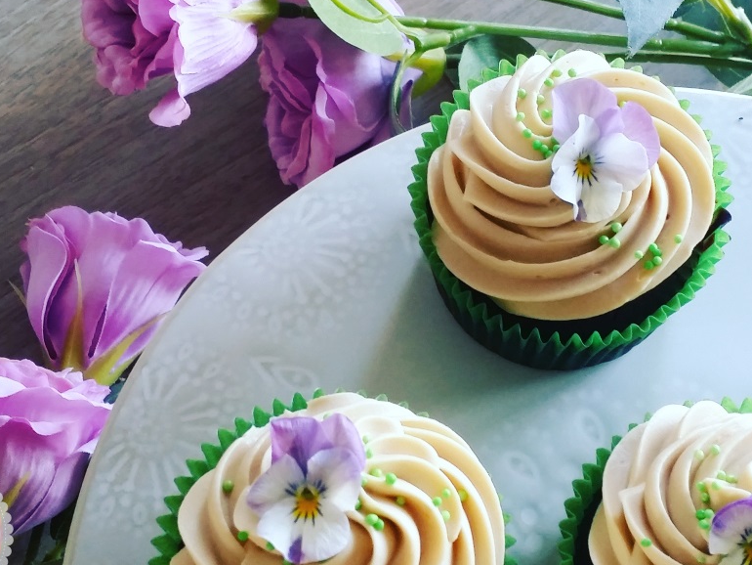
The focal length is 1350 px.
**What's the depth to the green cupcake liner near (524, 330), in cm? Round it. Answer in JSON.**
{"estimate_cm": 31}

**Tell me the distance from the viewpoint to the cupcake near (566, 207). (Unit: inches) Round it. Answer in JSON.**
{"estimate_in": 12}

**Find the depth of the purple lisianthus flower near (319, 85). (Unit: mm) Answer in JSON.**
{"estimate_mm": 334}

